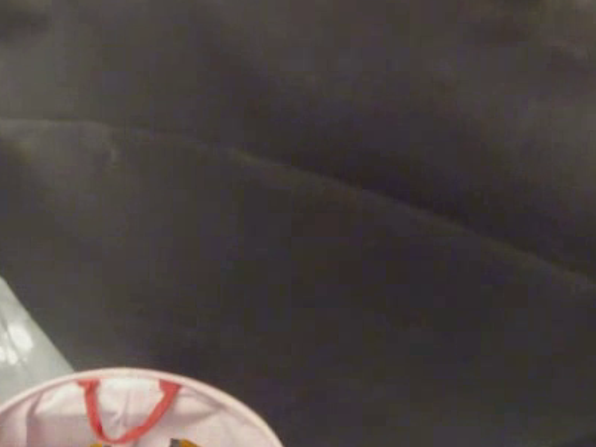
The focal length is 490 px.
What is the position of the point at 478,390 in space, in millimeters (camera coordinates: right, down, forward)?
(286, 258, 628)

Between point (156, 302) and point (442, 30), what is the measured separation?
52.9 cm

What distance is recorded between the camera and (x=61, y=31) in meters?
0.47

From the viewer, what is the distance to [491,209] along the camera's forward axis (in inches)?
19.31

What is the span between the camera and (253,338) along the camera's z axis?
0.64 m

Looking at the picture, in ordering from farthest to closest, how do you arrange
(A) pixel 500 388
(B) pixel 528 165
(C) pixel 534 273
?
(A) pixel 500 388 → (C) pixel 534 273 → (B) pixel 528 165

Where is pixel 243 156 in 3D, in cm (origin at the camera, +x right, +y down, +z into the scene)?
(-5.7, -8.3, 51.4)

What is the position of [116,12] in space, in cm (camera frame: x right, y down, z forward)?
(-18.2, -27.6, 45.9)

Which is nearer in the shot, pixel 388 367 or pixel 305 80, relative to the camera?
pixel 305 80

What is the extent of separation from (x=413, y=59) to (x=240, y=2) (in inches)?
7.21

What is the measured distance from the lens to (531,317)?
1.797 feet

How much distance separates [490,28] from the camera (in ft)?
1.29

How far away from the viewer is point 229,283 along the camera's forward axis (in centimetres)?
59.4

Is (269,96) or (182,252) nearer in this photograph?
(269,96)

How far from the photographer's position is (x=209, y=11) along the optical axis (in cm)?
45.0

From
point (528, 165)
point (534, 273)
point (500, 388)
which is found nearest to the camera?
point (528, 165)

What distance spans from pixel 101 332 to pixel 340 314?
1.251 feet

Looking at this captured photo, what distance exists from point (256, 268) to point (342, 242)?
0.375ft

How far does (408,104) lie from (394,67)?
0.04 metres

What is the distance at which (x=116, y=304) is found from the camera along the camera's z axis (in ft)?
2.11

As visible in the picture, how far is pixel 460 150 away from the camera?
46.7 cm

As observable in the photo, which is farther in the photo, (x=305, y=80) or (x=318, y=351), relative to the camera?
(x=318, y=351)

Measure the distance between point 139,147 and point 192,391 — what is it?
0.32 meters
